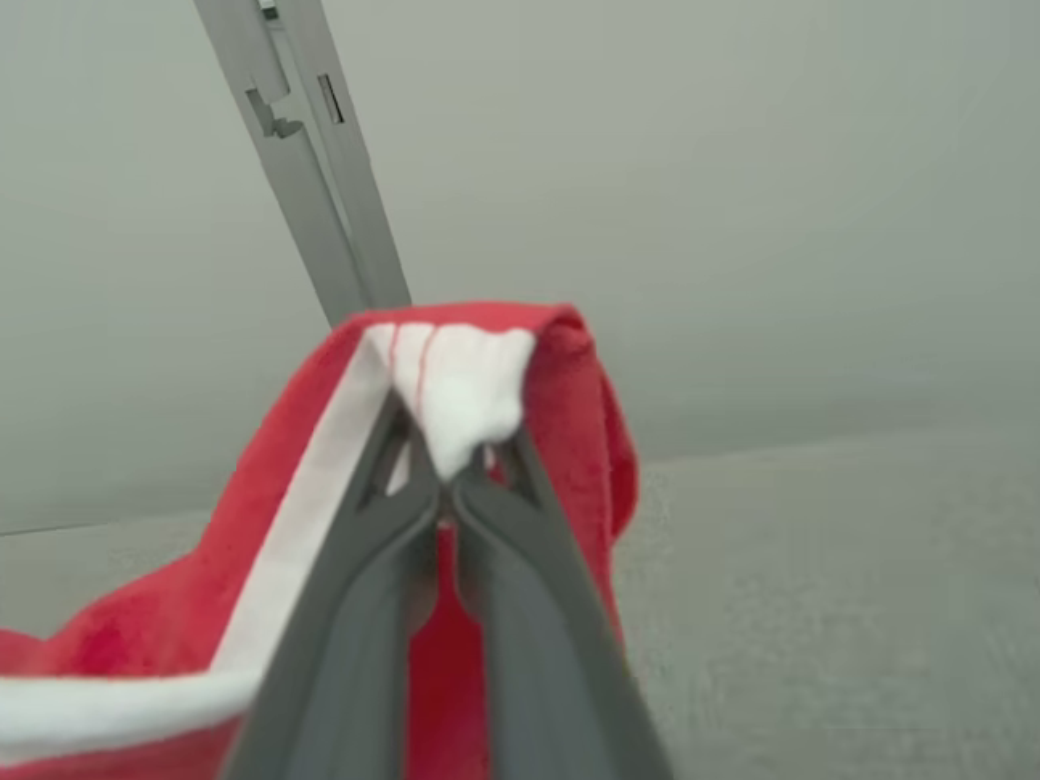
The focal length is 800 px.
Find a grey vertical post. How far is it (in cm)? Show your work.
Pixel: (256, 41)
Edges: (211, 41), (320, 2)
Apparent size = sqrt((320 - 211)^2 + (41 - 2)^2) = 116 px
Physical size: about 8.0 cm
Depth = focal length * physical size / apparent size = 800 * 8.0 / 116 = 55.2 cm
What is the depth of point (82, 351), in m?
0.731
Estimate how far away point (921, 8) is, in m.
0.472
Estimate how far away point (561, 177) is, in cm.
56.8
